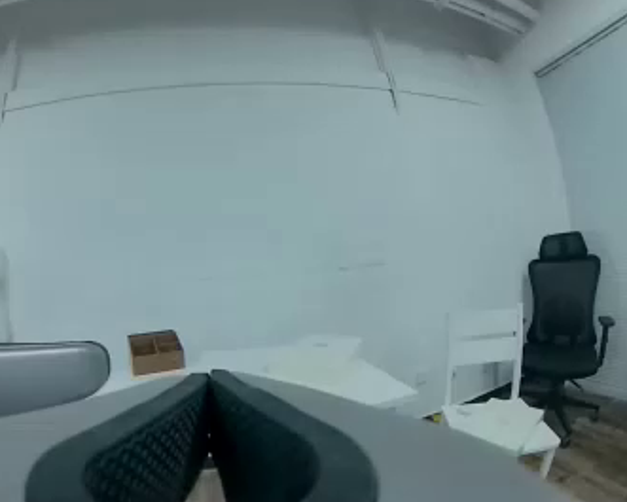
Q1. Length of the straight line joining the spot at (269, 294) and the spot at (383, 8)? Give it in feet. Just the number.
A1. 7.6

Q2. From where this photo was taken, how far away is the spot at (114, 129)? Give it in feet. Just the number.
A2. 3.9

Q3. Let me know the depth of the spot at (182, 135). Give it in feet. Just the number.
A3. 4.4

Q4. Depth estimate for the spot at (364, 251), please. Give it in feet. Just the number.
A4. 5.5

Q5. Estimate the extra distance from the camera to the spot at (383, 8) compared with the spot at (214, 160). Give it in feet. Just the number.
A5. 1.7

